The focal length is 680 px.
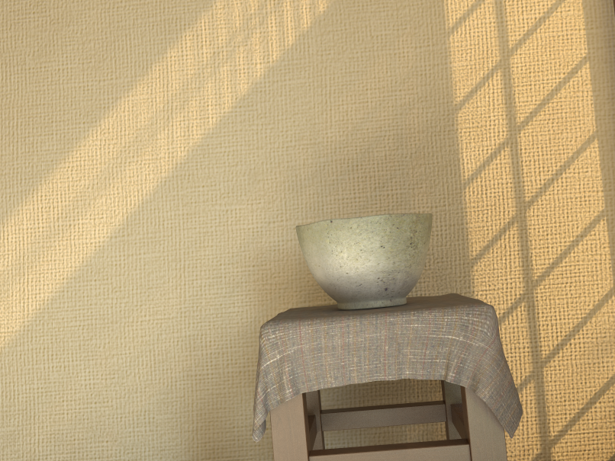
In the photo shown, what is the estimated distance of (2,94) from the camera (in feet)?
7.53

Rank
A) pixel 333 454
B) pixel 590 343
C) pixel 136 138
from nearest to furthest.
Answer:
pixel 333 454, pixel 590 343, pixel 136 138

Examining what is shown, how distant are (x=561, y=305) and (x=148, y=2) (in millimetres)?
1671

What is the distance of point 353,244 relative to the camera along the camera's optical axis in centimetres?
161

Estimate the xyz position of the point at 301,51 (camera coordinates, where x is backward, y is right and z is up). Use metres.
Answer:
(-2.22, -0.02, 0.59)

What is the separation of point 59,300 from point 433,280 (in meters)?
1.22

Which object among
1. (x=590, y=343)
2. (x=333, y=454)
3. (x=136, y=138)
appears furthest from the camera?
(x=136, y=138)

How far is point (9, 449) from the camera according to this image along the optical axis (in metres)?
2.23

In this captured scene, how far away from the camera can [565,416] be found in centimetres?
210

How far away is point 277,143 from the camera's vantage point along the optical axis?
2.21m

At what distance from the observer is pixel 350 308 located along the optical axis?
1696mm

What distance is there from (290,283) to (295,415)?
0.72 metres

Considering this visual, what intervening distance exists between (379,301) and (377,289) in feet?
0.14

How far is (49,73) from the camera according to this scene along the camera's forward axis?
7.50 ft

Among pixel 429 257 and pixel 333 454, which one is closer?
pixel 333 454

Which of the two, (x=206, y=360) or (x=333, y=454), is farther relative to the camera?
(x=206, y=360)

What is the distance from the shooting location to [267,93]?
2.22 metres

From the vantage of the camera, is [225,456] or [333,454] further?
[225,456]

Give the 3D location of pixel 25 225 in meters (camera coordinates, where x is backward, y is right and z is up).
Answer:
(-2.27, -0.93, 0.02)

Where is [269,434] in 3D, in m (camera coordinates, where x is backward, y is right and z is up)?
(-2.17, -0.12, -0.66)

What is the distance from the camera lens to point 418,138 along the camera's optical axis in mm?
2178

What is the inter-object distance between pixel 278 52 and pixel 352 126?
35cm

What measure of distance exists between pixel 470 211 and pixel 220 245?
32.0 inches
